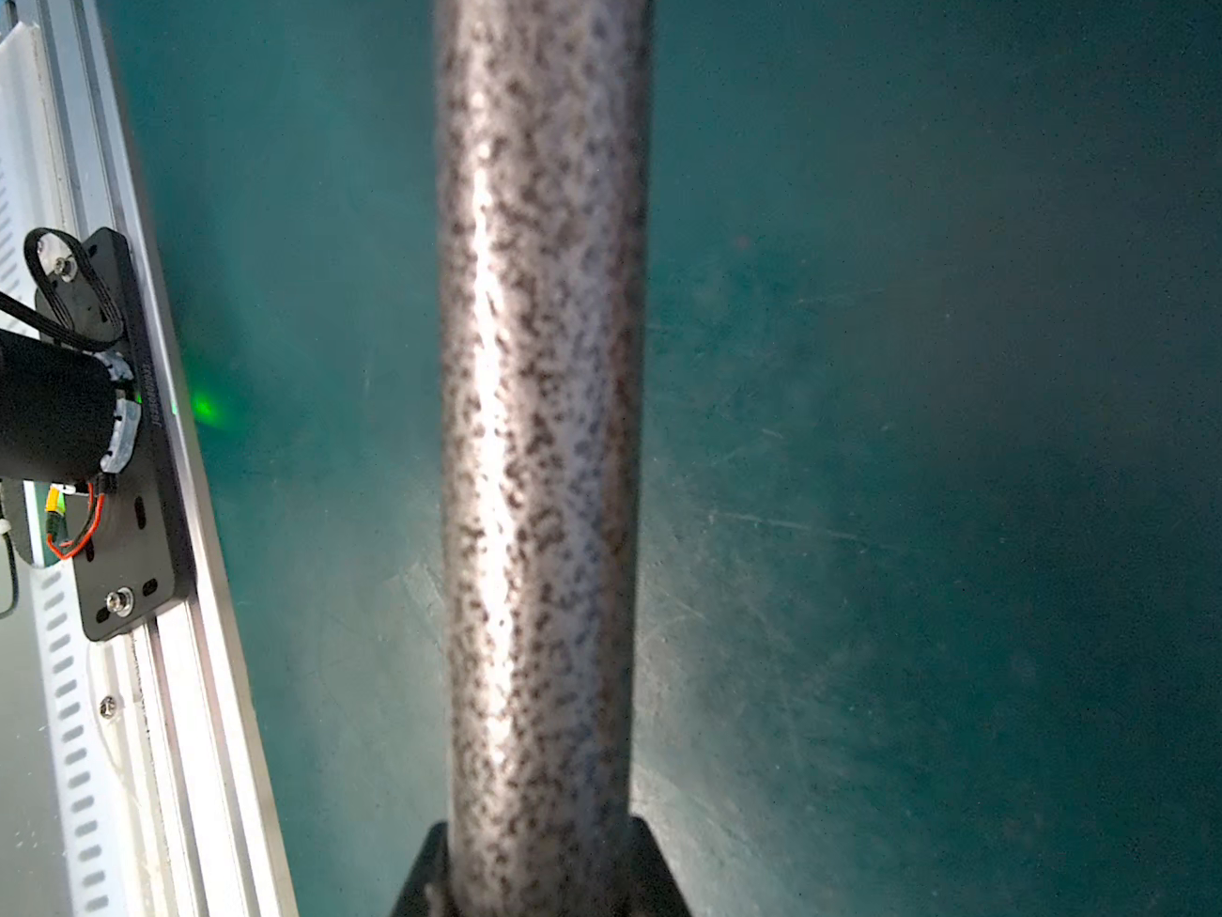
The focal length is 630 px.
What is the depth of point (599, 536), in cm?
6.8
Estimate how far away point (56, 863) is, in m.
0.319
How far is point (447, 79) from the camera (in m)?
0.066
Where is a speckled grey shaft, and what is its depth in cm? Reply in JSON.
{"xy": [540, 43], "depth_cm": 6.1}
